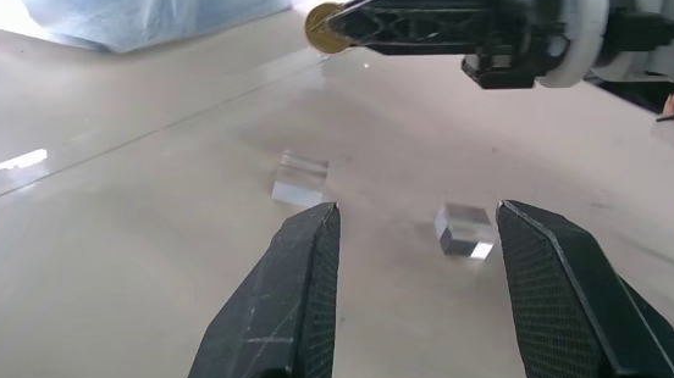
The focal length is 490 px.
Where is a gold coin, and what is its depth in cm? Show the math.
Location: (321, 43)
Edges: (321, 5), (330, 54)
Apparent size = sqrt((330 - 321)^2 + (54 - 5)^2) = 50 px
Real size: about 2.7 cm
Depth = focal length * real size / apparent size = 490 * 2.7 / 50 = 26.5 cm
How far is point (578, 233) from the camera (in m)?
0.078
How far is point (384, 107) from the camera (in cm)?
41.6
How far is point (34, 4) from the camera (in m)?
0.305
